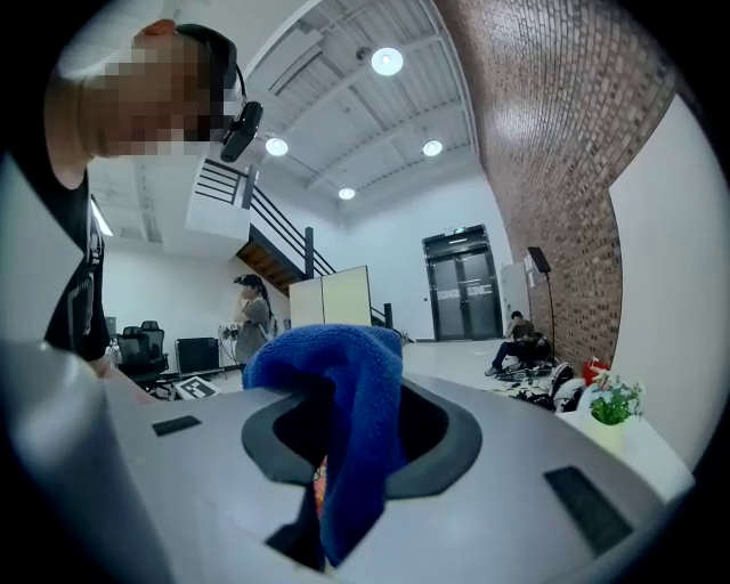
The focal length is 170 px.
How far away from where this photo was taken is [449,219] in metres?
4.735

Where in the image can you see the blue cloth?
(345, 412)

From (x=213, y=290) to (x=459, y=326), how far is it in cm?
634.5

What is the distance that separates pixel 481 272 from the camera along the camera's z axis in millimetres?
4309

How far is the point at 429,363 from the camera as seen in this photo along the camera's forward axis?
3.191m

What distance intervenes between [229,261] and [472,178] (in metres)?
7.129

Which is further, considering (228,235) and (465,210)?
(465,210)

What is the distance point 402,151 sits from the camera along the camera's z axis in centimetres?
462.3

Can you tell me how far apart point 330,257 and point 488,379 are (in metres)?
5.550

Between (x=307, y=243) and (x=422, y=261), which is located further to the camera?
(x=422, y=261)

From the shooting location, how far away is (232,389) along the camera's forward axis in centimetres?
239.4

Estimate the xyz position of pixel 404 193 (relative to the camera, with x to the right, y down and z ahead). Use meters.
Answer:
(1.401, -3.297, 5.498)

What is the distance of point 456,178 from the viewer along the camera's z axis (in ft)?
14.933

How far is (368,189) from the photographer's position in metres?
6.279

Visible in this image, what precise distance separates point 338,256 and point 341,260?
22.6 cm

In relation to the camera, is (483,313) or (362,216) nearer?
(483,313)

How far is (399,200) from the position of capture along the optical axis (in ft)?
18.319

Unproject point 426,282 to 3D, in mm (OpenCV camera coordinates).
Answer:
(1890, -167, 5093)
